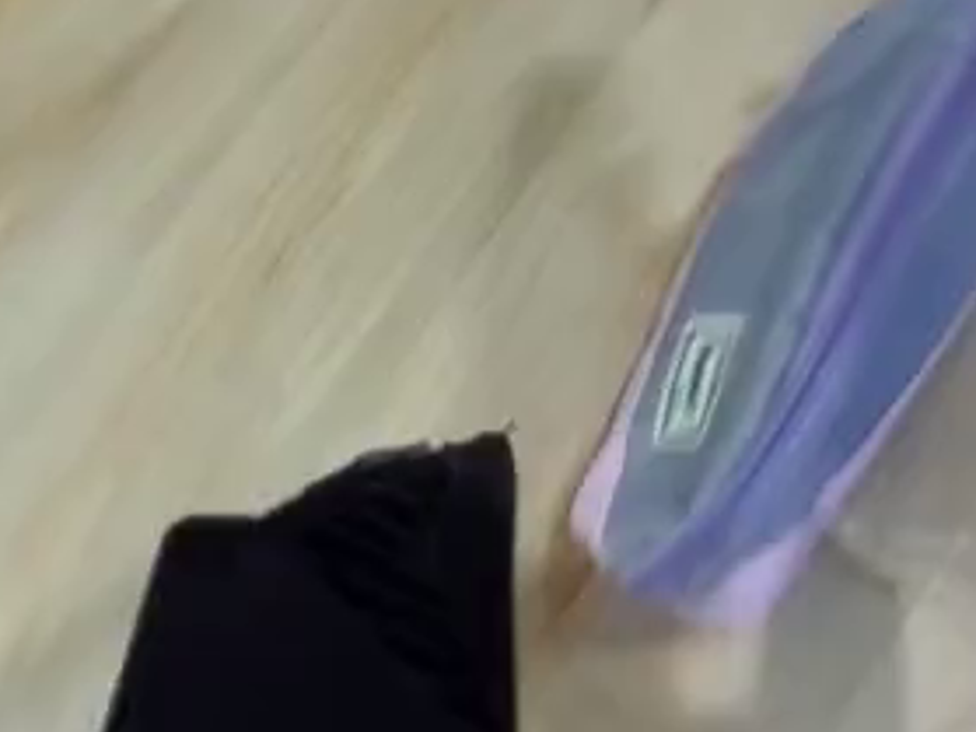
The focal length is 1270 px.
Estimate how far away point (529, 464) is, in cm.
41.6
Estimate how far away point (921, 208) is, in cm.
35.5
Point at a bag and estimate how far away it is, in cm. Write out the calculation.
Pixel: (858, 222)
Edge pixels: (712, 206), (936, 355)
Apparent size = √((936 - 712)² + (355 - 206)²) = 269 px
Real size ≈ 8.1 cm
Distance = focal length × real size / apparent size = 1270 × 8.1 / 269 = 38.2 cm
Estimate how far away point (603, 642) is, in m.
0.41
